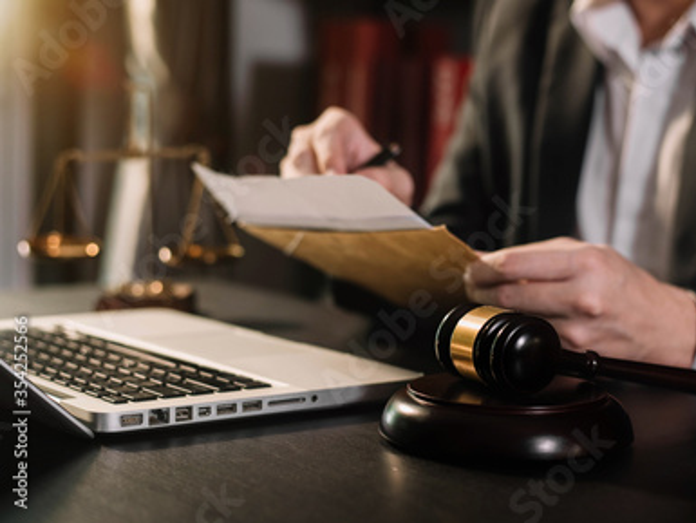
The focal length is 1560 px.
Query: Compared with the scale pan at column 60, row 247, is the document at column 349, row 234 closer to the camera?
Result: Yes.
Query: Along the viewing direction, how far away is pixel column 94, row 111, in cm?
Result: 217 cm.
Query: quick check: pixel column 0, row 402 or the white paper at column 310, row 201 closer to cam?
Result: Pixel column 0, row 402.
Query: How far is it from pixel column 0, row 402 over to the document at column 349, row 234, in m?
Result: 0.30 m.
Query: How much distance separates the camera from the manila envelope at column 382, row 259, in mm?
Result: 1176 mm.
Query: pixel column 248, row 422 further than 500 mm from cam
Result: Yes.
